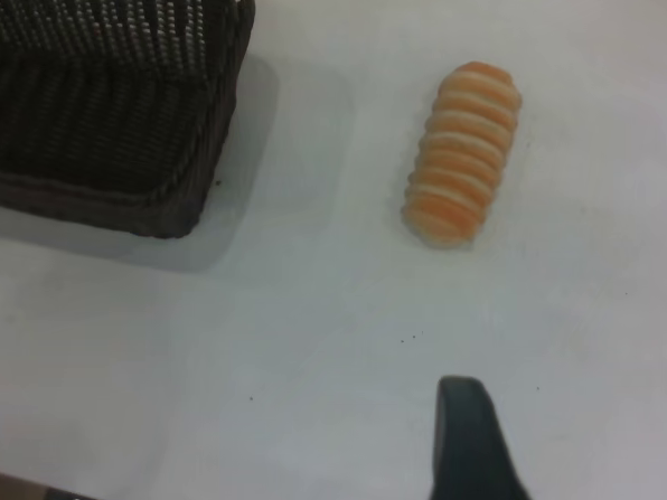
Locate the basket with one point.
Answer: (115, 106)
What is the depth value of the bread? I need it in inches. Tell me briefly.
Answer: Maybe 19.0 inches.
